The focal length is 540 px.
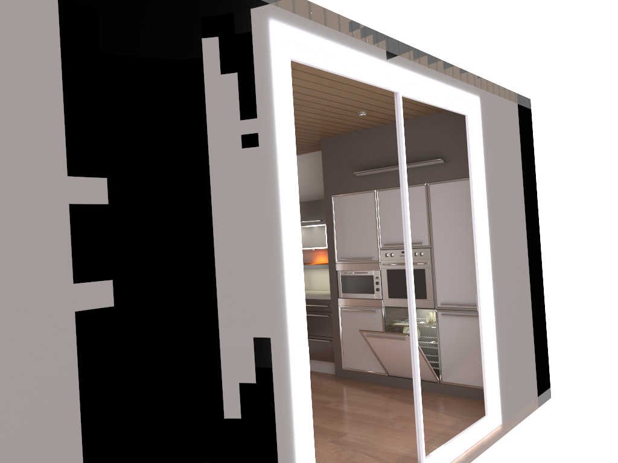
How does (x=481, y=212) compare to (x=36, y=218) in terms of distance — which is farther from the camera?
(x=481, y=212)

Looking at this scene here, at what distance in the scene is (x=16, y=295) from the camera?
64.6 inches

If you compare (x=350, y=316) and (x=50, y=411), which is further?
(x=350, y=316)

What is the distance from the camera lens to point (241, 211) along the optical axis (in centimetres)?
234

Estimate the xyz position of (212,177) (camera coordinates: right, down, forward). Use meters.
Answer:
(-0.40, -0.23, 2.23)

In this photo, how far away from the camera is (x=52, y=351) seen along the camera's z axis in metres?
1.71

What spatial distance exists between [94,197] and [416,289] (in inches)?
156

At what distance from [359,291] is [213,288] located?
12.2 ft

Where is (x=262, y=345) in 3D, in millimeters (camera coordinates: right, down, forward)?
(-209, 508, 2389)

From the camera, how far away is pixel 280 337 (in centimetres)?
248

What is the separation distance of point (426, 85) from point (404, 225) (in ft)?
3.26

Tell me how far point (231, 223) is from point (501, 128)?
3.18 meters

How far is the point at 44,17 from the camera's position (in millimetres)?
1754

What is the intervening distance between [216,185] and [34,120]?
29.3 inches

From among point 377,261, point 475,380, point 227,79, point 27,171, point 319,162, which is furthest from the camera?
point 319,162

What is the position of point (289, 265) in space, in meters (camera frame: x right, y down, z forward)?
(-0.09, 0.16, 2.55)

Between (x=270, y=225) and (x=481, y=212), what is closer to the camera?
(x=270, y=225)

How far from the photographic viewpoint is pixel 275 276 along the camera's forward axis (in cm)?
248

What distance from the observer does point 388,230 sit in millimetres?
5518

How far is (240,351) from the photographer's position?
229 cm

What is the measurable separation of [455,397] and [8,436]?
422 centimetres

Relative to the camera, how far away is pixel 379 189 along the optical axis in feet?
18.3

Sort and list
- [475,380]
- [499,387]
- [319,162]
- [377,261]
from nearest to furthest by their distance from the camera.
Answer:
[499,387], [475,380], [377,261], [319,162]
